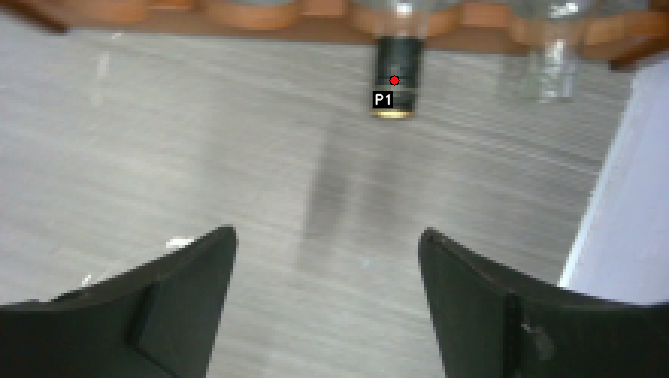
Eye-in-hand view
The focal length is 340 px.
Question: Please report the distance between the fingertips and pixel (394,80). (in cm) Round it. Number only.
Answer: 11

